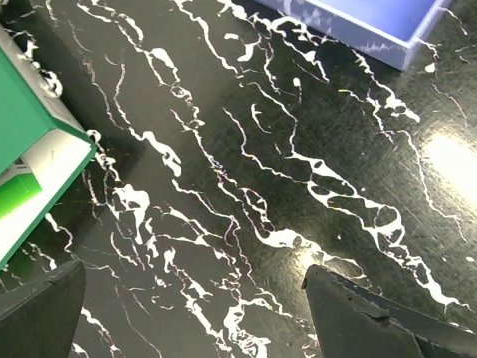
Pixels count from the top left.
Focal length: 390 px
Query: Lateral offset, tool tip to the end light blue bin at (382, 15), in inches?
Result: right by 5.1 inches
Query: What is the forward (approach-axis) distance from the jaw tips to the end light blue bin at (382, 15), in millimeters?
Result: approx. 204 millimeters
